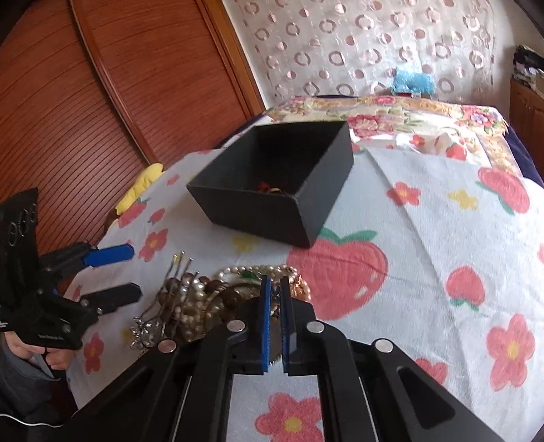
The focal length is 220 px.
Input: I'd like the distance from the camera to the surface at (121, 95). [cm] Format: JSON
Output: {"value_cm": 62.8}
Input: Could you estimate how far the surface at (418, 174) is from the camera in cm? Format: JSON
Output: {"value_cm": 19.3}
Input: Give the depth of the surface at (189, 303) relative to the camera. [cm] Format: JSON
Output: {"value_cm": 15.1}
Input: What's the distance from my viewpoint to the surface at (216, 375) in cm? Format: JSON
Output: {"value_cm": 5.3}
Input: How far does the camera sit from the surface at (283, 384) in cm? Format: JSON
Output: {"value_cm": 10.9}
